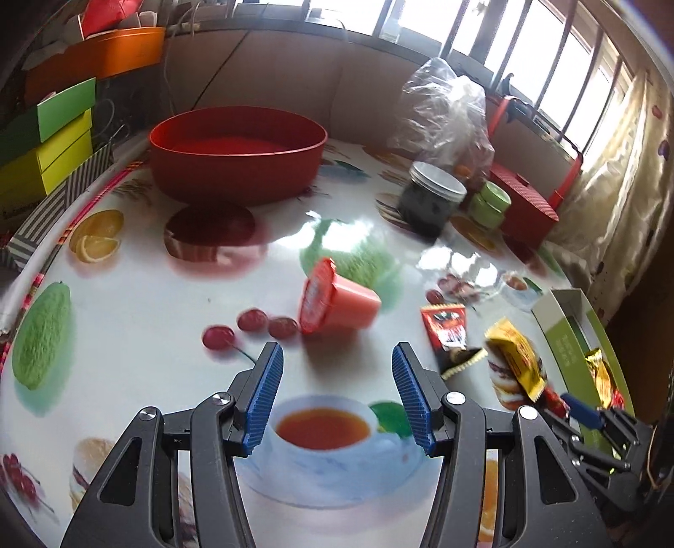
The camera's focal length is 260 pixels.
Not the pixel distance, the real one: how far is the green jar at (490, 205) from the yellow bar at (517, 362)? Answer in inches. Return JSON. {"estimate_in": 9}
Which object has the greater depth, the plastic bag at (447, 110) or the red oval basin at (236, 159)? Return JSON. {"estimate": "plastic bag"}
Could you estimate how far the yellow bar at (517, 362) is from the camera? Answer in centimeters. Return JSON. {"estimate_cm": 18}
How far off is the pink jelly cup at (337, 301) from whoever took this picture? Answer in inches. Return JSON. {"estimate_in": 6}
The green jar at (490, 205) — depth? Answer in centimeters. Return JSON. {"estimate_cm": 32}
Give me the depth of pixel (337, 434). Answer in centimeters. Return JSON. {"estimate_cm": 13}
